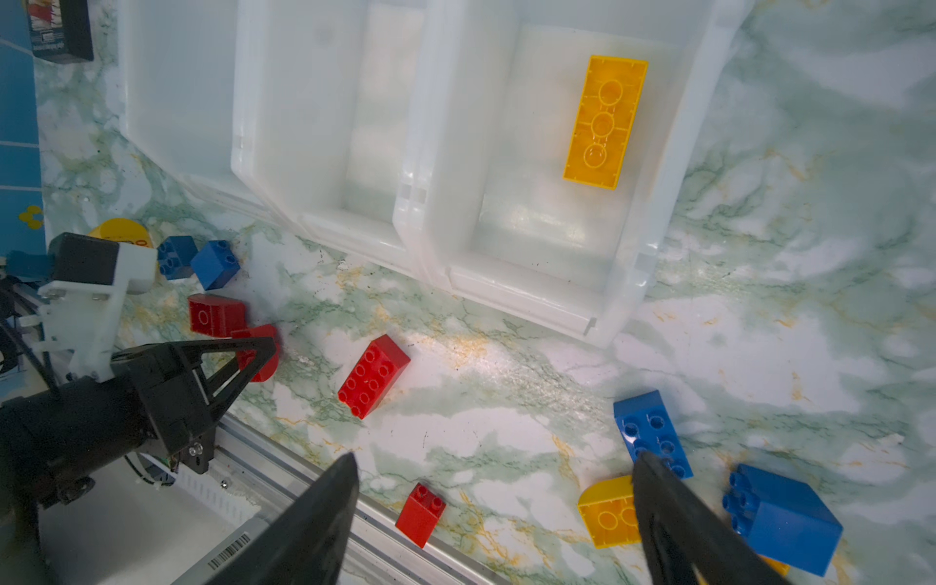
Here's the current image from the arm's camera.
If a printed copy of the photo were rotated by 180 degrees once, where would the blue block at (645,425) be, right or left?
left

Reading the picture downward from its upper edge, which comes last, the yellow lego at (615,76) or the red lego at (378,368)?
the red lego

If a robot asked for the item further right, in the camera's view, chose wrongly, which did it take, the blue block at (645,425) or the red lego at (378,368)?
the red lego

If the small yellow block at (606,502) were moved to the other side of the red lego at (378,368), which way would it travel in the picture, right or left?
left

After mirroring the image top-to-bottom, is the yellow lego at (615,76) on the right or left side?
right

Judging sizes from this photo as if everything were the same distance away, would you overestimate or underestimate the size of the yellow lego at (615,76) relative to the red lego at (378,368)?
overestimate

